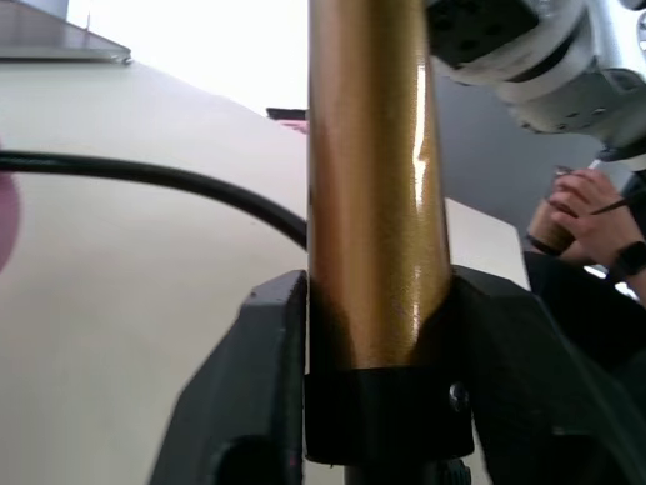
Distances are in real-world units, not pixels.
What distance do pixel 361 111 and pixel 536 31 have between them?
0.13m

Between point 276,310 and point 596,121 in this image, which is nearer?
point 276,310

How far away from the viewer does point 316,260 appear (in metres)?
0.09

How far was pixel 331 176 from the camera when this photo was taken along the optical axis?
0.306ft

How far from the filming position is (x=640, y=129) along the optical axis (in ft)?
0.80

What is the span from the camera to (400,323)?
0.08 m

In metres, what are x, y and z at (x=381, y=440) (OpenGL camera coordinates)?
(0.009, -0.031, -0.078)

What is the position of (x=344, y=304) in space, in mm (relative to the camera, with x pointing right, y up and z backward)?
(4, -11, -86)

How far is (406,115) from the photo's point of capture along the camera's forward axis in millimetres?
93

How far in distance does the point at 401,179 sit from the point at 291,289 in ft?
0.09

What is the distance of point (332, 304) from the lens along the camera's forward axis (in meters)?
0.09

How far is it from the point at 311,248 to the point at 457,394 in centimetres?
3.7

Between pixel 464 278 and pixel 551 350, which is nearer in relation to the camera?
pixel 551 350

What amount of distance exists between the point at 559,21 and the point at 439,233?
140 mm

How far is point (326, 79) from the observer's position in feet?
0.32

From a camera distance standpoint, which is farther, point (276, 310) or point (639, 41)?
point (639, 41)

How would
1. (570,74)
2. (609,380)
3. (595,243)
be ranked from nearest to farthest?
(609,380), (570,74), (595,243)

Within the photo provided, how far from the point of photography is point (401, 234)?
0.09 meters

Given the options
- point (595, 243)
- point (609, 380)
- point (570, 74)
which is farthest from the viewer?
point (595, 243)

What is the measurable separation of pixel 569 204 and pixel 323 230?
870 millimetres

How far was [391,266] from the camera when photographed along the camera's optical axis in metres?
0.09

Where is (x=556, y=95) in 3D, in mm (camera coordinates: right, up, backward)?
(108, 68, -224)

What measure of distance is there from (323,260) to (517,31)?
0.14m
